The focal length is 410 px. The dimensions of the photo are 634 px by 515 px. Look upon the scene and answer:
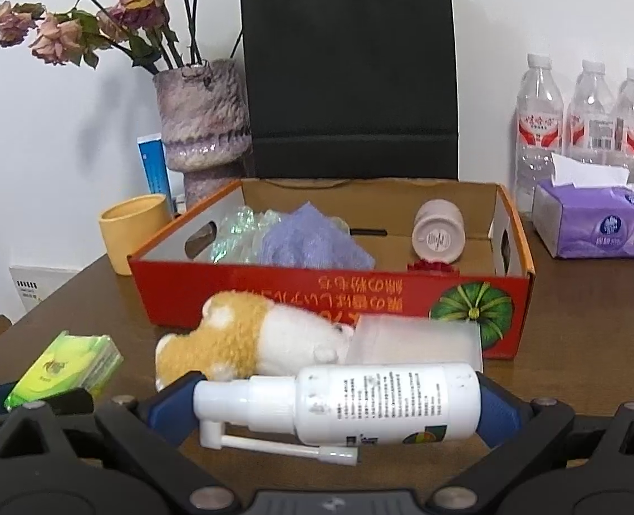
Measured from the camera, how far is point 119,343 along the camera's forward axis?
0.357 m

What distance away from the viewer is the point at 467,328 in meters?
0.259

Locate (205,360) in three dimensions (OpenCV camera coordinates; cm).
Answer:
(-7.2, 6.5, 25.3)

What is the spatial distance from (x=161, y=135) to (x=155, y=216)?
15.7 cm

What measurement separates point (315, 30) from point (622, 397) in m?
0.472

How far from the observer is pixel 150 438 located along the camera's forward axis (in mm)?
73

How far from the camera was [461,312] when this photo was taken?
0.890ft

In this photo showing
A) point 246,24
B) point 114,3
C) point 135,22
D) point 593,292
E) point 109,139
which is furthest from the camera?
point 109,139

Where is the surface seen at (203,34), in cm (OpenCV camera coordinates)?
(-18.5, -36.2, 58.3)

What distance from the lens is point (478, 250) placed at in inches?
17.55

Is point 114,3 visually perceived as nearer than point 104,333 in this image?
No

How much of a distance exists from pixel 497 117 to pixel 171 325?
1.602 ft

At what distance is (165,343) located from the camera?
263 millimetres

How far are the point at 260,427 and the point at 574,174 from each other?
46.8 centimetres

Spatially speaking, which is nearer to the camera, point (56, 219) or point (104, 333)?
point (104, 333)

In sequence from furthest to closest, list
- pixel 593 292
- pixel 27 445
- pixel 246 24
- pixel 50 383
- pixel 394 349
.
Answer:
pixel 246 24, pixel 593 292, pixel 394 349, pixel 50 383, pixel 27 445

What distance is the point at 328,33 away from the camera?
42.9 cm

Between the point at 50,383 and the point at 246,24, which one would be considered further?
the point at 246,24

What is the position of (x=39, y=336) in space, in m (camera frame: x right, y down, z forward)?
(-0.313, 0.084, 0.383)

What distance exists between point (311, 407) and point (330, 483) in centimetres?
12.6

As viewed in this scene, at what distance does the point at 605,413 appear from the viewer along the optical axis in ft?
0.697

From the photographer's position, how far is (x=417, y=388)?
0.379 ft

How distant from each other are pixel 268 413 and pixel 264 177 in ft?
1.456
